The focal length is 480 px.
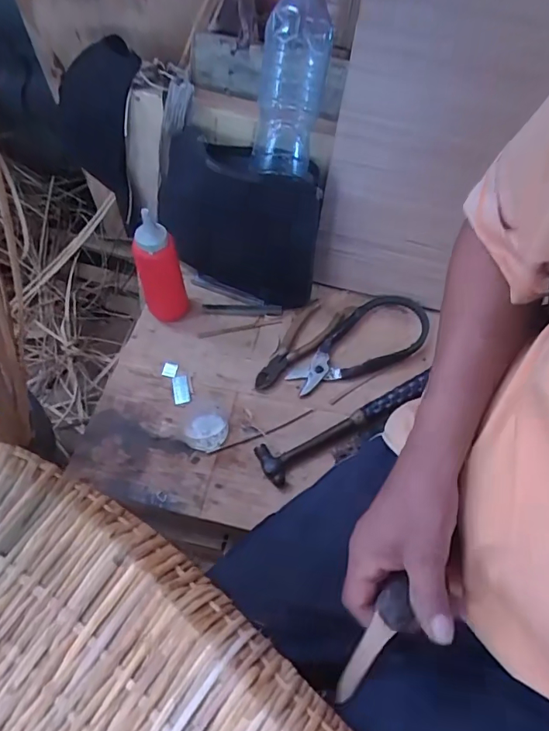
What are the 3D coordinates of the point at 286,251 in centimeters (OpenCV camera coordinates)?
(1.8, -16.5, 68.4)

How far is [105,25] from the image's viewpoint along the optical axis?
0.78 m

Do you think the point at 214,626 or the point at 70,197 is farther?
the point at 70,197

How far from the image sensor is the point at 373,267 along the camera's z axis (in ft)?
2.23

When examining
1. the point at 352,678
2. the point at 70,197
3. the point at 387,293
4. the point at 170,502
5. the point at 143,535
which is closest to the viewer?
the point at 352,678

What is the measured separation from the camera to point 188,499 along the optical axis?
556 millimetres

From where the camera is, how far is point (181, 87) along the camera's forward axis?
1.963 ft

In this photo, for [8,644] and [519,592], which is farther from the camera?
[8,644]

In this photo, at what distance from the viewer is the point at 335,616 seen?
0.41 m

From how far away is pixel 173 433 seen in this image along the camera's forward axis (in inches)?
23.41

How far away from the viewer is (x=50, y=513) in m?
0.38

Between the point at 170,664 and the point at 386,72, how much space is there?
2.095 ft

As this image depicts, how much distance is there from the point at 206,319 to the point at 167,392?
0.411 ft

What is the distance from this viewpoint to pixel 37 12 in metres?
0.77

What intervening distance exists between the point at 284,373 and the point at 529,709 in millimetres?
417

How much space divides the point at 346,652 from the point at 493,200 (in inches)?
14.93

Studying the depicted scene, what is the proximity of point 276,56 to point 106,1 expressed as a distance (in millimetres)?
390

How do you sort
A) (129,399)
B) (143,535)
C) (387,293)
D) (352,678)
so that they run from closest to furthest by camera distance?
(352,678), (143,535), (129,399), (387,293)

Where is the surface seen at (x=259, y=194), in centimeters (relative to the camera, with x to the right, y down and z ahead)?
(-1.8, -20.7, 57.8)

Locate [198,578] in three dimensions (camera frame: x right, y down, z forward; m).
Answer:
(-0.064, 0.181, 0.410)

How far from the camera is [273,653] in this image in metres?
0.38

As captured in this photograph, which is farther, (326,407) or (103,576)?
(326,407)

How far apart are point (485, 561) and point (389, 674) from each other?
0.416ft
